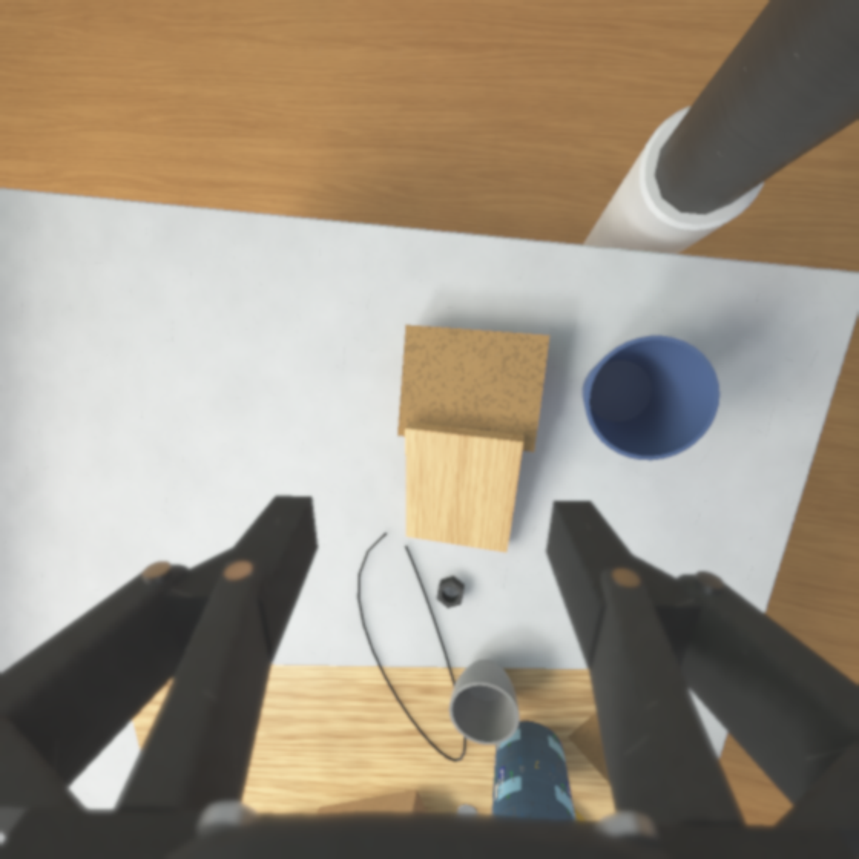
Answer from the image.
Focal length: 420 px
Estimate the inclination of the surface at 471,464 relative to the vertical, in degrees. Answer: 71
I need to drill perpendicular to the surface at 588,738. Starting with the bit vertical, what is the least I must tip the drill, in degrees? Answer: 19
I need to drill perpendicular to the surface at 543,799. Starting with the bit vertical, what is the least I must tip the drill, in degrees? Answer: 89
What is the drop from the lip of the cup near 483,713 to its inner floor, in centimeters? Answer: 4.0
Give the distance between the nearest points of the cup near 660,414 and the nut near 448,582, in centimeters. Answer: 20.1
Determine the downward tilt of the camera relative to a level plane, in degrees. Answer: 77
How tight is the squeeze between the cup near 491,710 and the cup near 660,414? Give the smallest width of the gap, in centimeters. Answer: 24.4
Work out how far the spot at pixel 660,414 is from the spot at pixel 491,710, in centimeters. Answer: 32.9
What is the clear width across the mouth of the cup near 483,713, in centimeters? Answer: 5.9
